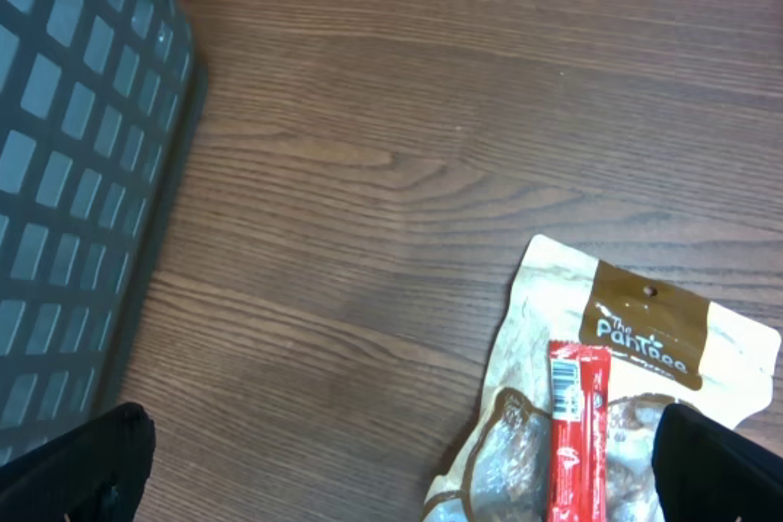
What advance is still needed to bring the fingertips level with the tan snack bag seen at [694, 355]?
A) 53 inches
B) 12 inches
C) 6 inches
D) 25 inches
=> C)
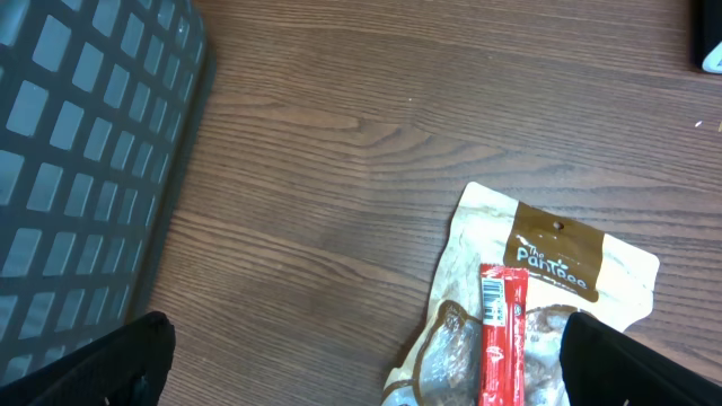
What advance is still needed to bring the fingertips level with the tan snack bag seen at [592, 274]?
A) 10 inches
B) 3 inches
C) 6 inches
=> C)
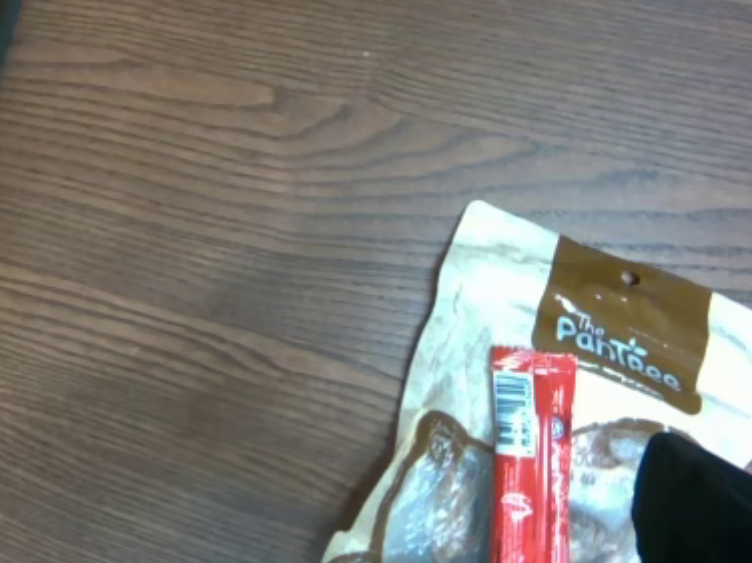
What advance is still needed to bring the fingertips level with the tan snack bag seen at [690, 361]?
A) 1 inch
B) 3 inches
C) 2 inches
D) 6 inches
=> D)
